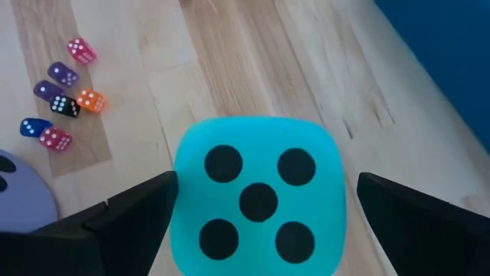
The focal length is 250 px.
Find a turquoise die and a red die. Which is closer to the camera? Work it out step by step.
Turquoise die: pixel (257, 225), depth ≈ 10.5 cm
Red die: pixel (80, 50), depth ≈ 19.0 cm
Depths: 10.5 < 19.0
Answer: turquoise die
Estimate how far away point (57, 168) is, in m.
0.188
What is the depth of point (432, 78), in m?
0.201
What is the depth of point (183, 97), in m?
0.198
